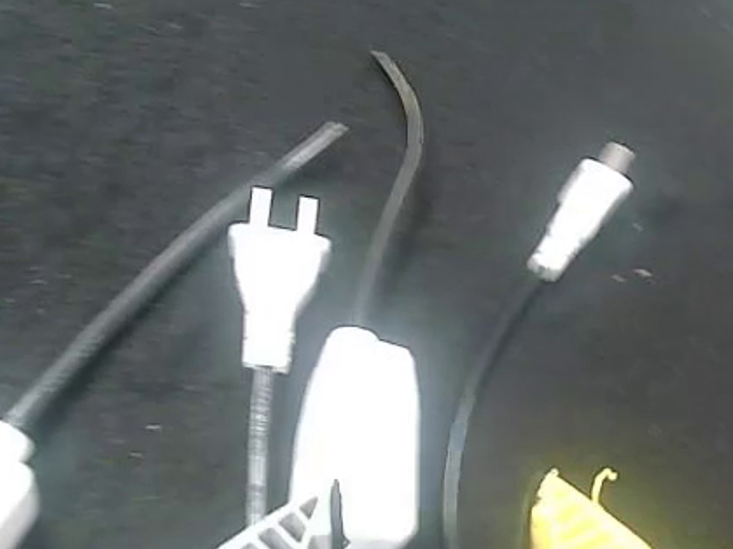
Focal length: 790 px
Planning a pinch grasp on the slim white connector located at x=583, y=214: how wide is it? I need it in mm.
17 mm

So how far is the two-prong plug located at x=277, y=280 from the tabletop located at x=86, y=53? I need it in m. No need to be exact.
0.10 m

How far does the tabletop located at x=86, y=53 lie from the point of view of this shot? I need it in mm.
238 mm

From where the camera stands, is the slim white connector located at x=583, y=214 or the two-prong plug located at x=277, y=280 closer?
the two-prong plug

